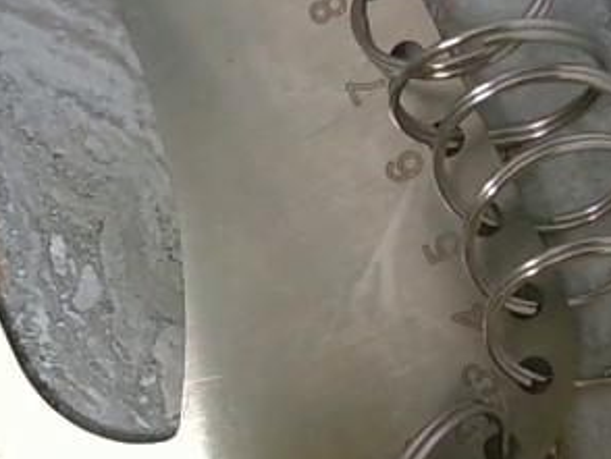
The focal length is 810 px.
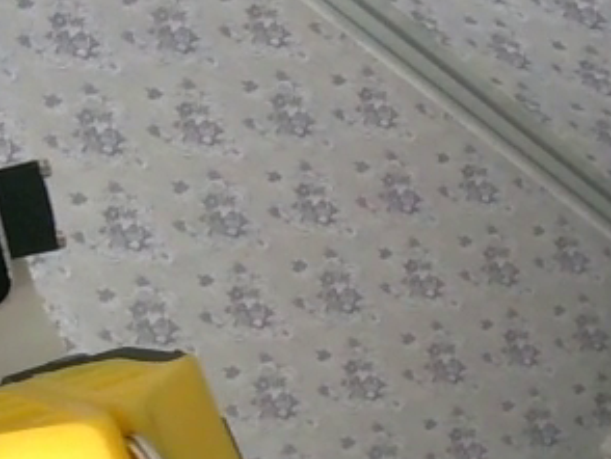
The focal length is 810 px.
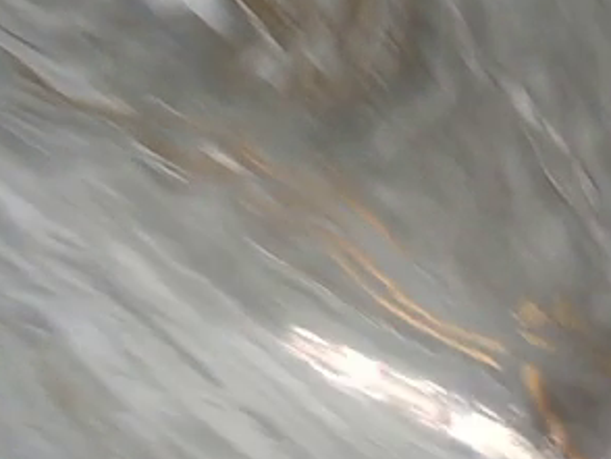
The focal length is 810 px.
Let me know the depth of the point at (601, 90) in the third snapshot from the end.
I'd estimate 8.8 centimetres.
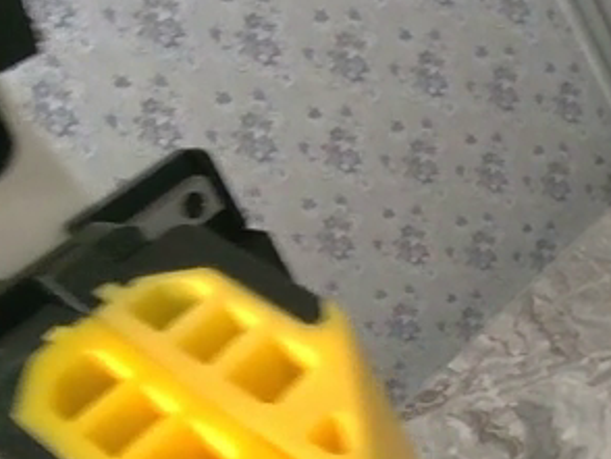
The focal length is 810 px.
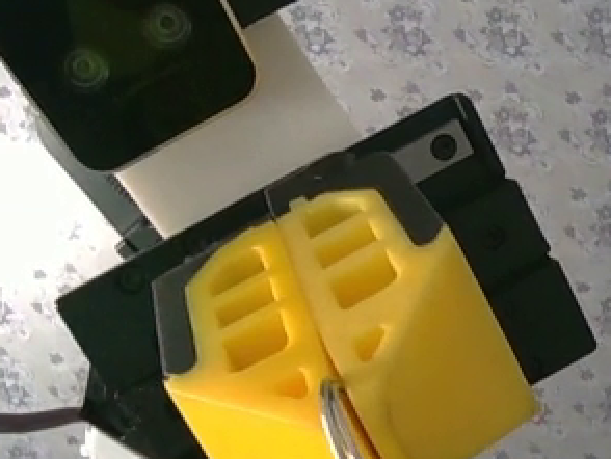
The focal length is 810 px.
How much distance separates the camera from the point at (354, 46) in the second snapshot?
I'd say 80.7 centimetres.
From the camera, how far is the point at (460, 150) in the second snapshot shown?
Roughly 82.3 centimetres from the viewpoint.
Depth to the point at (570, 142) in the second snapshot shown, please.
The depth is 81.2 centimetres.
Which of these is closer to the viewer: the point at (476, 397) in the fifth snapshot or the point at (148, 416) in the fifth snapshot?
Pretty sure it's the point at (476, 397) in the fifth snapshot.
